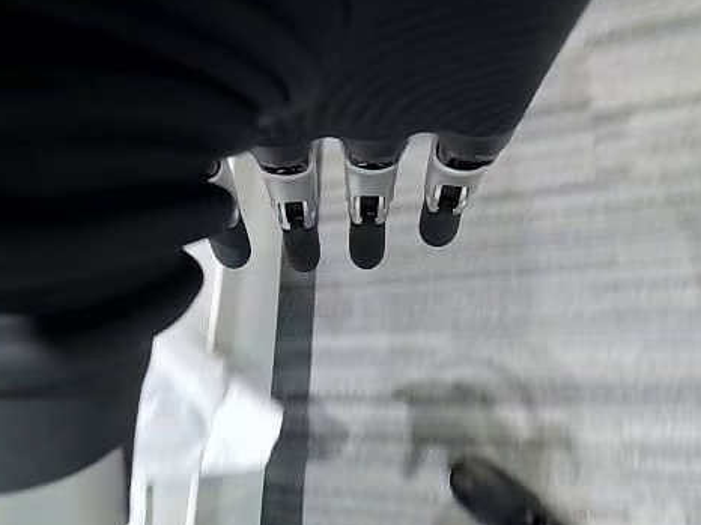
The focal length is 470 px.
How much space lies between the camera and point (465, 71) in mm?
76

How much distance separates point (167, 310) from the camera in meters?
0.064

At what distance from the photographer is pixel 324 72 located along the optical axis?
0.219ft

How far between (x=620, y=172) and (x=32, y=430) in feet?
2.288

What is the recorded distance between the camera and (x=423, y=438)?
0.619 metres

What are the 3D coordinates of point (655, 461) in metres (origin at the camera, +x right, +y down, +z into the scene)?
(0.356, 0.233, 0.548)

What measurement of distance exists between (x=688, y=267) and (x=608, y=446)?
0.235 metres

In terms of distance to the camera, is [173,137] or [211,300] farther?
[211,300]

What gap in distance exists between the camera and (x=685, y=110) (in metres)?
0.619

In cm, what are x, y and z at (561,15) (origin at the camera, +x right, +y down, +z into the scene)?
(2.9, -3.4, 6.9)

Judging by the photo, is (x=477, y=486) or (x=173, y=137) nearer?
(x=173, y=137)

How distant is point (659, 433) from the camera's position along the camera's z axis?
21.75 inches

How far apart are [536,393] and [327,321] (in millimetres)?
295

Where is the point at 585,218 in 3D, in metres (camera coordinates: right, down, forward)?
(0.302, -0.055, 0.620)

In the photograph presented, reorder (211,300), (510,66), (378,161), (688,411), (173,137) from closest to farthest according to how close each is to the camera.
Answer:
(173,137), (510,66), (378,161), (211,300), (688,411)

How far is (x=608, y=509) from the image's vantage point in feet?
1.805

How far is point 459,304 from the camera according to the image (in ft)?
2.101

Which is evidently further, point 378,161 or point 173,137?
point 378,161

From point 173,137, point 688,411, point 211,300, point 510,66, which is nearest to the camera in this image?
point 173,137

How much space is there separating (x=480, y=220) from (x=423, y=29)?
614 millimetres

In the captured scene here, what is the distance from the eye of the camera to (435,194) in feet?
0.531

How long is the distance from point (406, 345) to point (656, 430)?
30.9 cm

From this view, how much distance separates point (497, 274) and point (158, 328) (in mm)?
613
